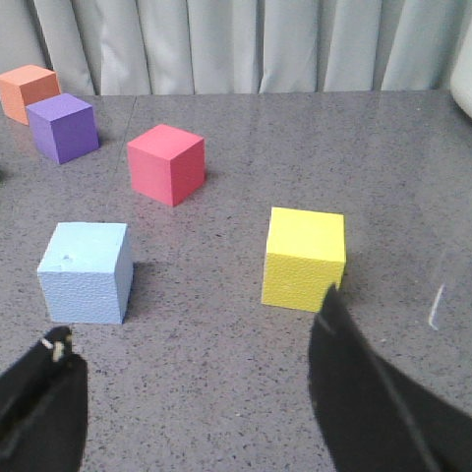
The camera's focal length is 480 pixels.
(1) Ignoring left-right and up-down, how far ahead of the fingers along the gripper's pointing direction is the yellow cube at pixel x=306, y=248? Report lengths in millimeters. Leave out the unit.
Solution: 251
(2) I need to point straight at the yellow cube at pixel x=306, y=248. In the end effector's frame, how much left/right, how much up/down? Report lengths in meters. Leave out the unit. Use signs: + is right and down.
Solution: 0.091, 0.079
